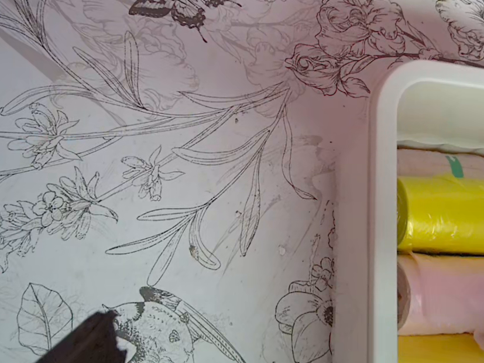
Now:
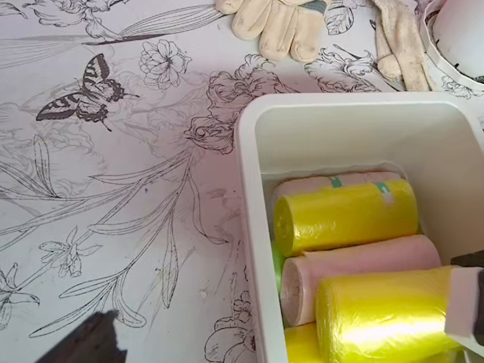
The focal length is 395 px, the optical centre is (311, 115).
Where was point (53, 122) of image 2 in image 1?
[146, 20]
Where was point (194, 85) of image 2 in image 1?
[304, 3]
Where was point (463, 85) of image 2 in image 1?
out of view
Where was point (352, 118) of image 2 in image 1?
out of view
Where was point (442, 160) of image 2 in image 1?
out of view
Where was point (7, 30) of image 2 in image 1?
out of view
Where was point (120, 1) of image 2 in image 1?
out of view
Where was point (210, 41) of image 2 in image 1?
out of view
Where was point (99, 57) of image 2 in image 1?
out of view
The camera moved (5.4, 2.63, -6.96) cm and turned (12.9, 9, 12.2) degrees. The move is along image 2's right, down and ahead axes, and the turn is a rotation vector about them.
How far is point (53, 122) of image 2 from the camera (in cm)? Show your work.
Same point in image 1: (146, 20)
Lens distortion: small, but non-square pixels can throw off triangulation
Depth by eye ≈ 37.3 cm
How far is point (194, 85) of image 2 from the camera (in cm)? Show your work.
Same point in image 1: (304, 3)
Lens distortion: small, but non-square pixels can throw off triangulation
Depth by eye ≈ 43.9 cm
